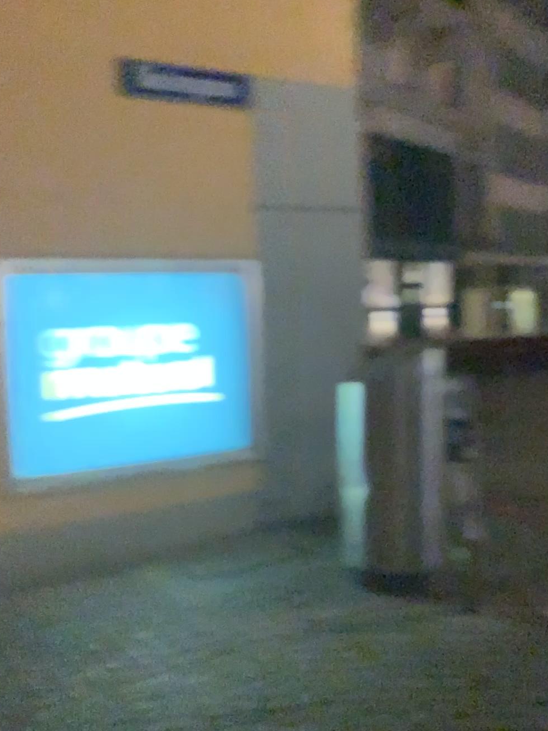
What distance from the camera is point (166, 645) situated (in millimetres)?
4000

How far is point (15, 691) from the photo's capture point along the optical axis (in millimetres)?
3625

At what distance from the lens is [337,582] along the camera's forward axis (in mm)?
4737

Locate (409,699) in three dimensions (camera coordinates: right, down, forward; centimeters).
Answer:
(50, 124, 338)

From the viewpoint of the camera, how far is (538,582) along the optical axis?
4602 mm

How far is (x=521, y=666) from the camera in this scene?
12.0 ft

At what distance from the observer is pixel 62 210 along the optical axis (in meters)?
4.99

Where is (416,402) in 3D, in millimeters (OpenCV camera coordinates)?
(728, 190, 4579)

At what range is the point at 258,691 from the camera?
11.5ft

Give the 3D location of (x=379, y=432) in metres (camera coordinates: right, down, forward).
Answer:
(0.53, 0.34, 4.55)

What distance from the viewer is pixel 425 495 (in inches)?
184

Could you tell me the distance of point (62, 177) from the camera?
501 cm
